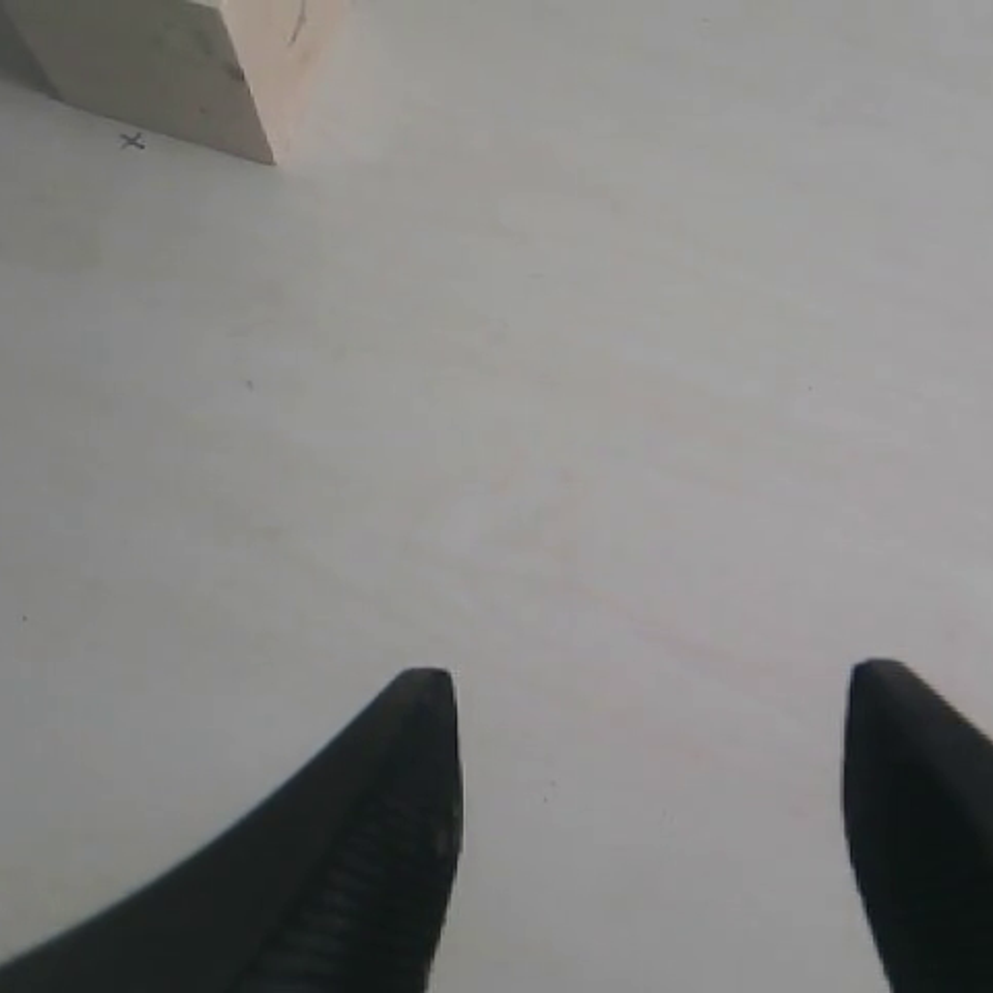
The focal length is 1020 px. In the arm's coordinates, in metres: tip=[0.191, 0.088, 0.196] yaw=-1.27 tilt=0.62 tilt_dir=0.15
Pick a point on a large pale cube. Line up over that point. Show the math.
Large pale cube: pixel (214, 73)
Going straight down, the gripper lands at: (558, 732)
Error right in the image ≈ -0.119 m
Error up in the image ≈ 0.203 m
Image right, in the arm's axes = (cos(yaw), sin(yaw)) = (cos(-1.27), sin(-1.27)) = (0.296, -0.955)
Image up, in the arm's axes = (-sin(yaw), cos(yaw)) = (0.955, 0.296)
Move = error right × image right + error up × image up = -0.119 × (0.296, -0.955) + 0.203 × (0.955, 0.296) = (0.159, 0.174) m
New position = tip + move = (0.191, 0.088) + (0.159, 0.174) = (0.350, 0.262) m
Distance to move = √(0.159² + 0.174²) = 0.236 m
Lined up before the move (within 0.02 m)? 0.236 ≥ 0.02, so no
